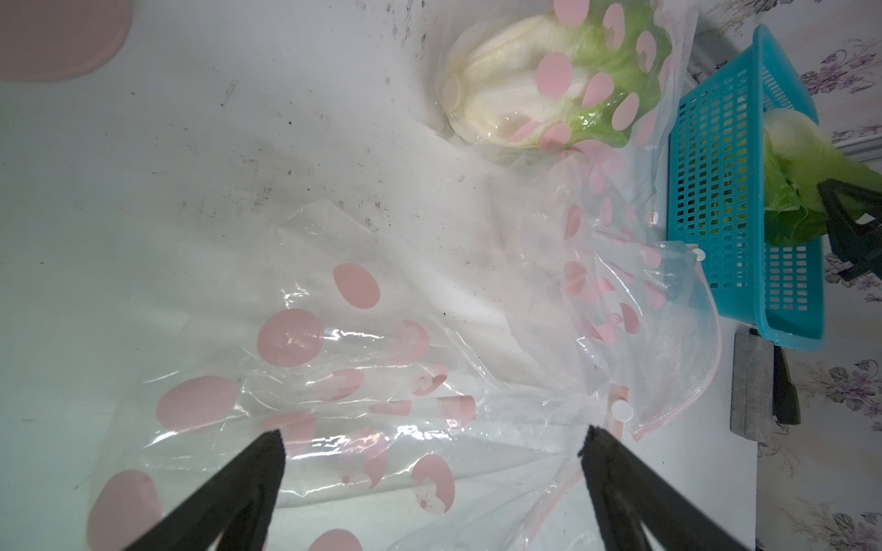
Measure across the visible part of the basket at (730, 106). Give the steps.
Real size ≈ 30.0 cm
Edge pixels: (737, 57), (748, 323)
Size in pixels = √((748 - 737)² + (323 - 57)²) = 266 px
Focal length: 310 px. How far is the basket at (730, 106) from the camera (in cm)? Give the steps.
Distance from the camera = focal length × real size / size in pixels = 310 × 30.0 / 266 = 35.0 cm
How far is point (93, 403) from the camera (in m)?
0.15
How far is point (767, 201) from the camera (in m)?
0.37
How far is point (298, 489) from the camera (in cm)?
19.7
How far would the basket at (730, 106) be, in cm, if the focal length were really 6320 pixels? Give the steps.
Distance from the camera = focal length × real size / size in pixels = 6320 × 30.0 / 266 = 712.8 cm
